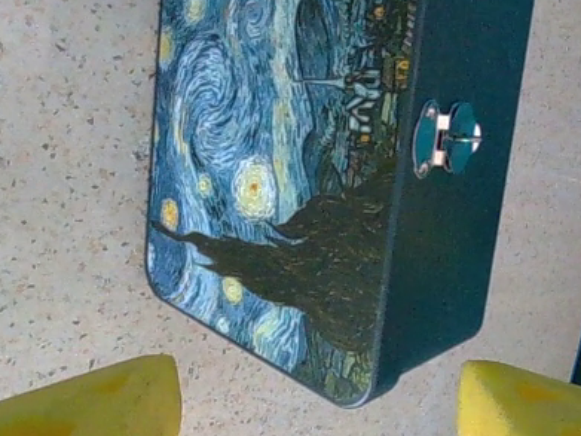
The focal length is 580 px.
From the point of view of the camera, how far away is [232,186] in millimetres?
211

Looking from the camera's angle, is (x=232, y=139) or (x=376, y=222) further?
(x=232, y=139)

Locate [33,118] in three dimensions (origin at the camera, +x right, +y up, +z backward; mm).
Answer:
(-95, 37, -215)

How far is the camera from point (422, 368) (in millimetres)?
460

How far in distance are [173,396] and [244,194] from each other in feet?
0.389

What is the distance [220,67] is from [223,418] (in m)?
0.198

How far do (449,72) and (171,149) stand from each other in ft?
0.398

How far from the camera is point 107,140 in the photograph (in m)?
0.237

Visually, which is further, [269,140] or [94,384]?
[269,140]

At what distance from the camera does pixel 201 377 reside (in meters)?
0.304

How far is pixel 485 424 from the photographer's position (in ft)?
0.268

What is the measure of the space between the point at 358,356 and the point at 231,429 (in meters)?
0.176

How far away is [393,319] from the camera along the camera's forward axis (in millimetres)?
174

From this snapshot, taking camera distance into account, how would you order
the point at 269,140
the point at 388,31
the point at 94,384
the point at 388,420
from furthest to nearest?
the point at 388,420, the point at 269,140, the point at 388,31, the point at 94,384

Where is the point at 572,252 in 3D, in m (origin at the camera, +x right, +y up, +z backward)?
(0.314, -0.038, -0.635)

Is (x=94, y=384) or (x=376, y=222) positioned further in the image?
(x=376, y=222)

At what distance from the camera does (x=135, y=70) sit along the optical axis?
0.237m

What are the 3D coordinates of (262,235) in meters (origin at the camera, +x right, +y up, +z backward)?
(-0.010, -0.006, -0.202)

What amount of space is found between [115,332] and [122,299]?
0.015m

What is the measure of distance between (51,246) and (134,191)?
0.132ft

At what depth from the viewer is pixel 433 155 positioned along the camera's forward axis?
0.169m

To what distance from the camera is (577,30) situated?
20.34 inches

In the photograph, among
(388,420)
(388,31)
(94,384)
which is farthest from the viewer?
(388,420)
